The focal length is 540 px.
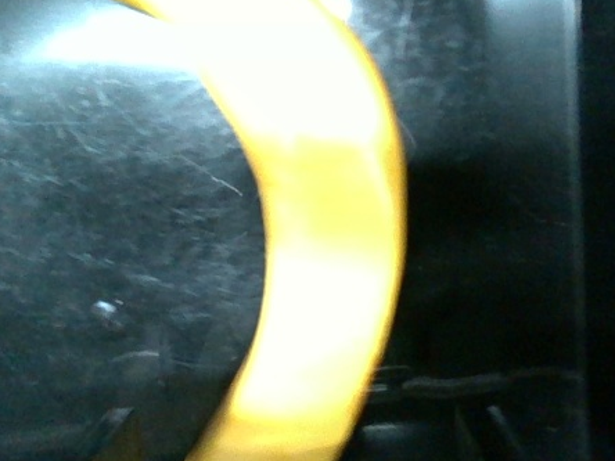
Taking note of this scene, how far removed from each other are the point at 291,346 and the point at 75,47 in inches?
4.07

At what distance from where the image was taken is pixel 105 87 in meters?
0.16

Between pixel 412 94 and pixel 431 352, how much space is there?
8.2 cm

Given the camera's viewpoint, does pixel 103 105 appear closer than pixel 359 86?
No

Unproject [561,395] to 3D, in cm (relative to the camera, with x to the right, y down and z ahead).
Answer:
(8.5, 5.5, 17.7)

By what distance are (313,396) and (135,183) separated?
8.2 cm

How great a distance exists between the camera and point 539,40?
0.494 feet

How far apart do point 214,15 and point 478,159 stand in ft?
0.28

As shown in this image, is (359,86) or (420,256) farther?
(420,256)

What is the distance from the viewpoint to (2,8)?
0.15 meters

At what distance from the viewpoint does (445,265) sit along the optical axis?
16.7 cm

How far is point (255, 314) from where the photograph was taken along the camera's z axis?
172mm

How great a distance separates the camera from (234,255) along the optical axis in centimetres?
16.7

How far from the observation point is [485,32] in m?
0.15

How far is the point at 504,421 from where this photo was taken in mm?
180

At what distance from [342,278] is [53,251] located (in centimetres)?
9.5

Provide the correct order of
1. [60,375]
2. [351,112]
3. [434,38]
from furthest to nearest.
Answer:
[60,375] → [434,38] → [351,112]

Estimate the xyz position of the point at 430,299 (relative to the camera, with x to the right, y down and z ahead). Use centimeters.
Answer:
(3.9, 2.2, 16.9)

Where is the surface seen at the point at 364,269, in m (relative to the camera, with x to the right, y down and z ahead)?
(0.014, 0.009, 0.128)

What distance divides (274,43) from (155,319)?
96mm

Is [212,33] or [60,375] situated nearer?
[212,33]

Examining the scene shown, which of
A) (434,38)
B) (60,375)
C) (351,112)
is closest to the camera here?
(351,112)

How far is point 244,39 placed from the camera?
12.3cm
